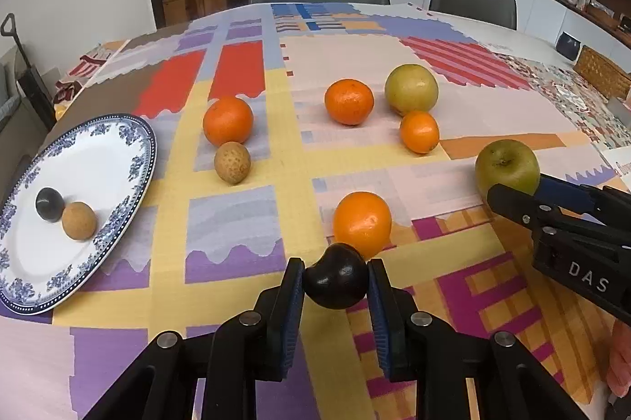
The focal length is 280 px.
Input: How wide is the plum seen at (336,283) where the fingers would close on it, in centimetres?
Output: Approx. 2.7cm.
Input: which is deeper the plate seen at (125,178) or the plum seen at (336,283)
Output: The plate.
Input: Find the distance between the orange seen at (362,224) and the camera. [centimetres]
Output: Approx. 14.0cm.
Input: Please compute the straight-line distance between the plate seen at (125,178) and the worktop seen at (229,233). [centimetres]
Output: Approx. 10.6cm.
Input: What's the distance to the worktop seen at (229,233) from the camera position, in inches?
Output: Approx. 6.3in.
